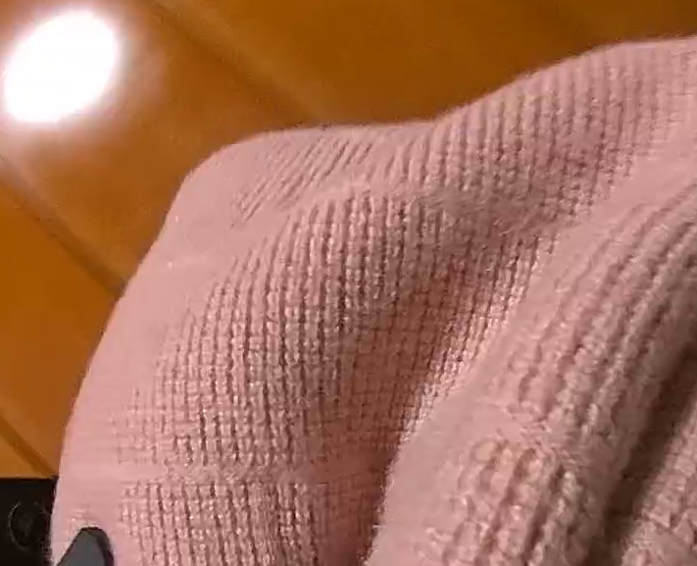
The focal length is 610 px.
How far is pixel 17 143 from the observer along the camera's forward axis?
926 millimetres

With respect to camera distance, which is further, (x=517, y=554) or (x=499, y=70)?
(x=499, y=70)

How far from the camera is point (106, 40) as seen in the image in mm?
888

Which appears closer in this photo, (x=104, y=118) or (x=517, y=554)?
(x=517, y=554)

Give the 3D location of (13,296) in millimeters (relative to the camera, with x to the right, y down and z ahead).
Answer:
(-590, -15, 948)

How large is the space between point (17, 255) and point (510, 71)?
83.1 cm

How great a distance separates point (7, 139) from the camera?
928mm

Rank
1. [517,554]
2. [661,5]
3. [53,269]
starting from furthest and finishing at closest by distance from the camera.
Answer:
1. [53,269]
2. [661,5]
3. [517,554]

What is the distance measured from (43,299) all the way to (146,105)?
35.2 cm

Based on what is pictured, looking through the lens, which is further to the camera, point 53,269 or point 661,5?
point 53,269

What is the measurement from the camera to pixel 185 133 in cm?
88.2

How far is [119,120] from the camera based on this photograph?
2.936ft

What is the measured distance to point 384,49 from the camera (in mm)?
834

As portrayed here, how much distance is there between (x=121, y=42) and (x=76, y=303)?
42.3 centimetres

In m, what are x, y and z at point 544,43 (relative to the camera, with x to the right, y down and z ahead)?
(0.259, -0.363, 0.804)

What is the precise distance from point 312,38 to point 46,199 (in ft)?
1.60

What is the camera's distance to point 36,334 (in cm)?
94.7

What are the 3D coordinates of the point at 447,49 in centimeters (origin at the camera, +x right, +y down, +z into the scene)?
(12.4, -34.3, 82.3)

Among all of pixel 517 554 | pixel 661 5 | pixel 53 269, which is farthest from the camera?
pixel 53 269

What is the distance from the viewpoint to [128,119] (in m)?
0.89

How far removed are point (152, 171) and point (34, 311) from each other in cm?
31.3

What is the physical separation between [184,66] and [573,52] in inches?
22.36

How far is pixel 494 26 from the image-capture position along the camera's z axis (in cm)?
81.2
